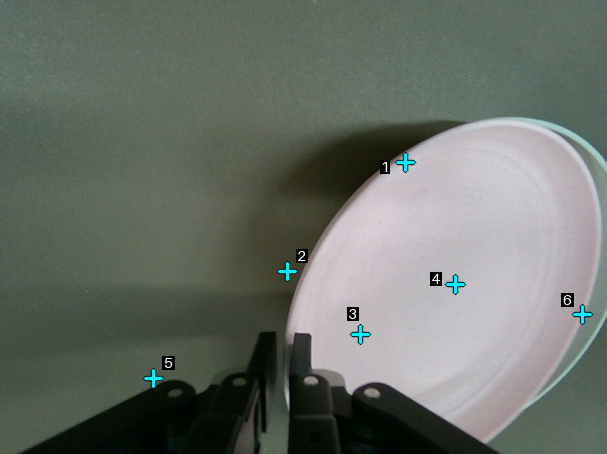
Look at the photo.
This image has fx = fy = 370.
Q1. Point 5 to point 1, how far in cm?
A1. 16.9

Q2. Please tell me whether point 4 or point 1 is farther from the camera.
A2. point 4

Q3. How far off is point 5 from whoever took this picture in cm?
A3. 19.5

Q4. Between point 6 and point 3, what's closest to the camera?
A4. point 3

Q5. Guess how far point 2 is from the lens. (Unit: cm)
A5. 19.5

